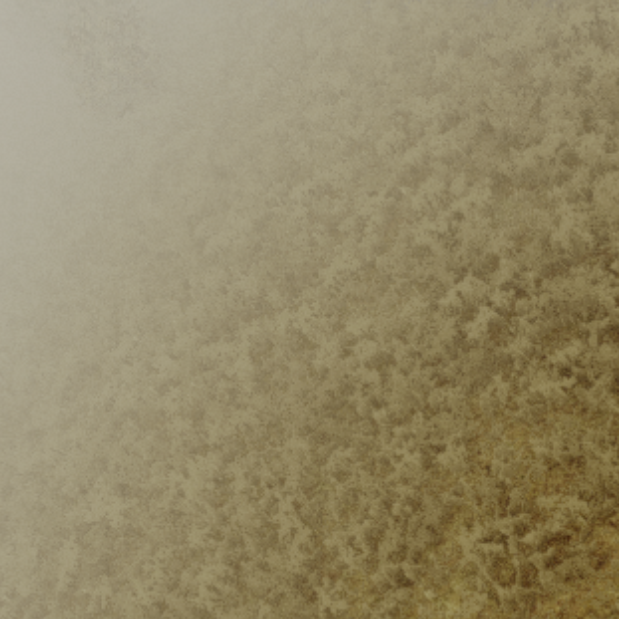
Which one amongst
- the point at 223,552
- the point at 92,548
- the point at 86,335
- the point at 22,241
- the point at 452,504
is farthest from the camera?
the point at 22,241

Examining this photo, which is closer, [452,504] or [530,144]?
[452,504]

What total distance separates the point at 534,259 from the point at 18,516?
32.7 ft

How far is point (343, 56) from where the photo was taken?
51.3 feet

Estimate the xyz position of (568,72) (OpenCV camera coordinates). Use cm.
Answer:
(413, -367, 1068)

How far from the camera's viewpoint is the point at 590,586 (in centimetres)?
593

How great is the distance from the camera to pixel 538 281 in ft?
29.5

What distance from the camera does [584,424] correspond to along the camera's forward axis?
7.34m

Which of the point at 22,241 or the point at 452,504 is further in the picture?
the point at 22,241

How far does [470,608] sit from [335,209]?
7663 mm

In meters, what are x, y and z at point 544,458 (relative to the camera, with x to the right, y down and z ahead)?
(2.79, 1.80, 7.30)

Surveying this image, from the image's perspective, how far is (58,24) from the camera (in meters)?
20.2

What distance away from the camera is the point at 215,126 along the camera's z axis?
56.6 feet

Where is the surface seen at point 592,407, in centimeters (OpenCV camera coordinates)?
(329, 116, 722)

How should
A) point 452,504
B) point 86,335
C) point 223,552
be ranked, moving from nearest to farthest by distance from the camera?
point 452,504
point 223,552
point 86,335

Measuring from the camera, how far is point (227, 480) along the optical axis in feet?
32.6

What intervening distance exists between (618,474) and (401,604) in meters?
2.86

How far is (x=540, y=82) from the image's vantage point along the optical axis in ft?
36.7

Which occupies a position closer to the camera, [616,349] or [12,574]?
[616,349]

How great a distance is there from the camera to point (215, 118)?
17.2m

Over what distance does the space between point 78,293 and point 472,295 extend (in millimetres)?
10054

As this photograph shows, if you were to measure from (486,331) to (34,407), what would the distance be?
10085mm

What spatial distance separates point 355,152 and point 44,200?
11609 millimetres
